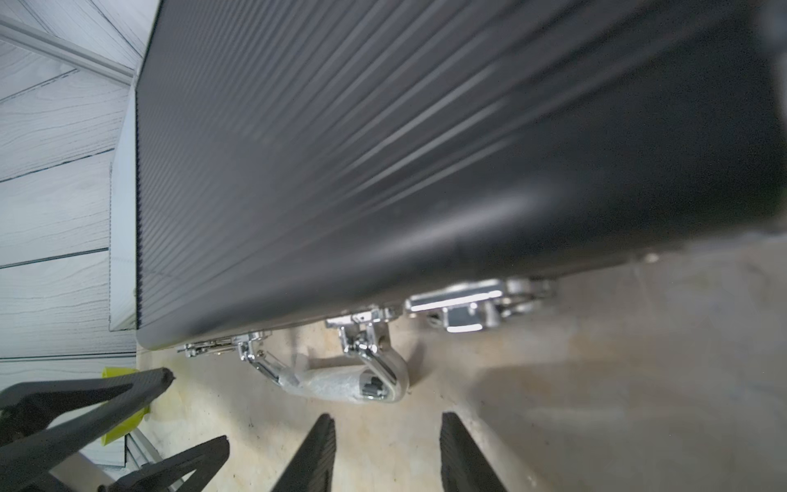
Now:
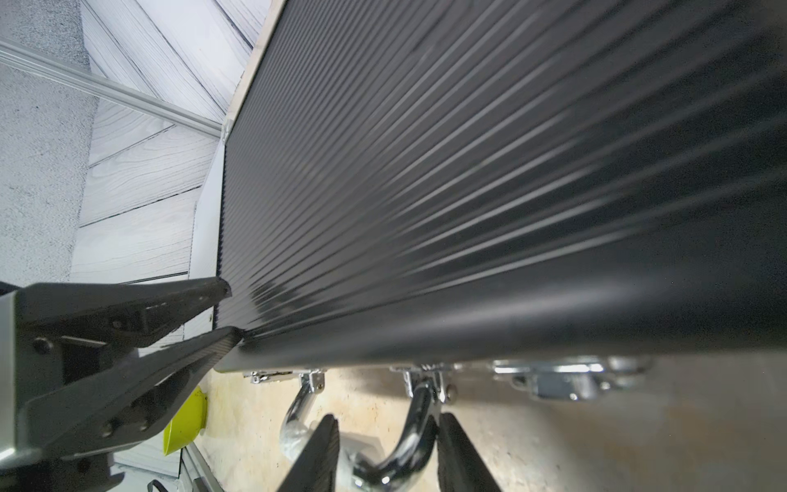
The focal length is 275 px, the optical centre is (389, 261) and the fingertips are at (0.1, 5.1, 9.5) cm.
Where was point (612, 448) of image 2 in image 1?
[526, 380]
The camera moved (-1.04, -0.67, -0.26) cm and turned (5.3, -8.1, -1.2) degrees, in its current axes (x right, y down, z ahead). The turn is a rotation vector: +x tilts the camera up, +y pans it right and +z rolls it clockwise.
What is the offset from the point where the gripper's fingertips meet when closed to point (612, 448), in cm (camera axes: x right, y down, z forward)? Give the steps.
In image 1: (526, 380)
Lens distortion: small
Corrected for the turn = (526, 380) rotated by (-5.3, 8.1, 1.2) degrees = (584, 428)
Disparity in x = 584 - 612 = -28 px
Pixels from centre = 584 - 389 = 195 px
Depth = (focal length × move right - pixels from centre × move ahead) / disparity = (275 × (-1.04) - 195 × (-0.26)) / (-28) = (-286 - (-50.7)) / (-28) = -235.3 / (-28) = 8.4 cm
Right of the camera ≈ 6.8 cm
Down from the camera ≈ 5.3 cm
Offset = (right, down, depth) - fingertips = (6.8, 5.3, 8.4) - (0.1, 5.1, 9.5) = (6.7, 0.2, -1.1) cm
Between the fingers? no
